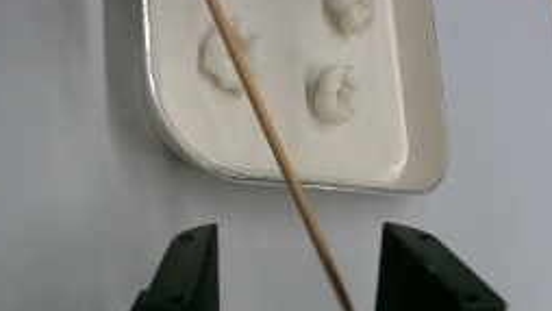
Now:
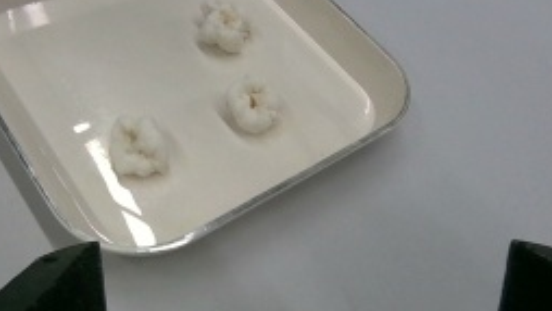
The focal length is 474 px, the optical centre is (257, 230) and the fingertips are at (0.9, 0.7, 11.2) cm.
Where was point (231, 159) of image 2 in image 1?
[290, 125]
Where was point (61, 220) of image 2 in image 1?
[149, 70]
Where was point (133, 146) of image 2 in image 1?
[232, 53]
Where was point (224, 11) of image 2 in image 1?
out of view
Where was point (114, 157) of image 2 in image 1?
[208, 47]
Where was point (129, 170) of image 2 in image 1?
[216, 72]
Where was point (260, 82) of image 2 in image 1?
[355, 80]
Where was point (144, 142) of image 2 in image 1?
[247, 59]
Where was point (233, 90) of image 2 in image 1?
[334, 72]
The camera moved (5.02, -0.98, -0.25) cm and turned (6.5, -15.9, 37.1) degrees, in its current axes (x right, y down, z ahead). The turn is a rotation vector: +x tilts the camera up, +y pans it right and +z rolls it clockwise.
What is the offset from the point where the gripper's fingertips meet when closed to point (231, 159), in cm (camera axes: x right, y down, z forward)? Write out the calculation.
Match in image 1: (290, 125)
Lens distortion: small
Without the rotation = (290, 125) rotated by (-6.5, 15.9, -37.1) degrees = (360, 134)
Shift in x = 360 - 231 = 129 px
Pixels from centre = 360 - 257 = 103 px
Depth = (focal length * move right - pixels from centre * move ahead) / shift = (474 * 5.02 - 103 * (-0.25)) / 129 = (2379.48 - (-25.75)) / 129 = 2405.23 / 129 = 18.6 cm
Right of the camera = (x - centre x) * depth / focal length = (231 - 257) * 18.6 / 474 = -1.0 cm
Down from the camera = (y - centre y) * depth / focal length = (159 - 230) * 18.6 / 474 = -2.8 cm
Offset = (right, down, depth) - fingertips = (-1.0, -2.8, 18.6) - (0.9, 0.7, 11.2) = (-1.9, -3.5, 7.4) cm
Between the fingers? no
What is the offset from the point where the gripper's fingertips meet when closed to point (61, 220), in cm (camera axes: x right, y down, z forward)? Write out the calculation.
Match in image 1: (149, 70)
Lens distortion: small
Without the rotation = (149, 70) rotated by (-6.5, 15.9, -37.1) degrees = (222, 181)
Shift in x = 222 - 61 = 161 px
Pixels from centre = 222 - 257 = -35 px
Depth = (focal length * move right - pixels from centre * move ahead) / shift = (474 * 5.02 - (-35) * (-0.25)) / 161 = (2379.48 - 8.75) / 161 = 2370.73 / 161 = 14.7 cm
Right of the camera = (x - centre x) * depth / focal length = (61 - 257) * 14.7 / 474 = -6.1 cm
Down from the camera = (y - centre y) * depth / focal length = (220 - 230) * 14.7 / 474 = -0.3 cm
Offset = (right, down, depth) - fingertips = (-6.1, -0.3, 14.7) - (0.9, 0.7, 11.2) = (-7.0, -1.0, 3.5) cm
Between the fingers? no
